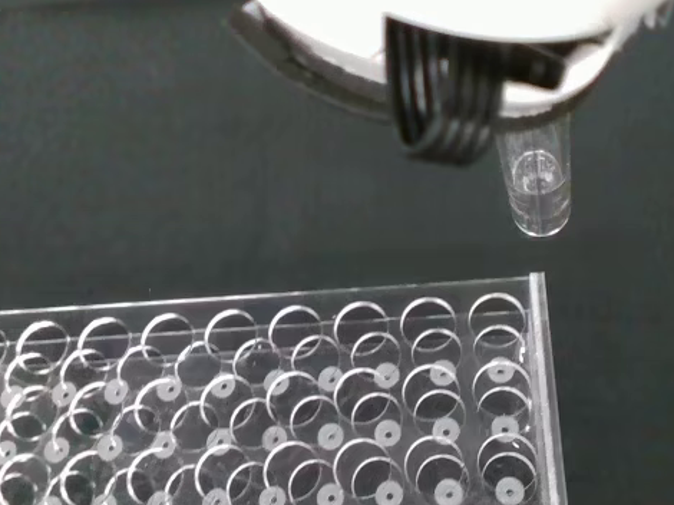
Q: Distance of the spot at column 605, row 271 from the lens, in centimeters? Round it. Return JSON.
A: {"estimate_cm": 37}
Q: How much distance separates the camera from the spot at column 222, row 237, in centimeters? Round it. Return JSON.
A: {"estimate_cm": 41}
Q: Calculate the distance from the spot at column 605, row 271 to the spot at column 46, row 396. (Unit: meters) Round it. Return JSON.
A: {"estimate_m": 0.25}
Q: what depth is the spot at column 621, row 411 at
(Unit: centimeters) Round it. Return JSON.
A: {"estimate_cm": 35}
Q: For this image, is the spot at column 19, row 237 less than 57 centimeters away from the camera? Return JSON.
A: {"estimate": true}
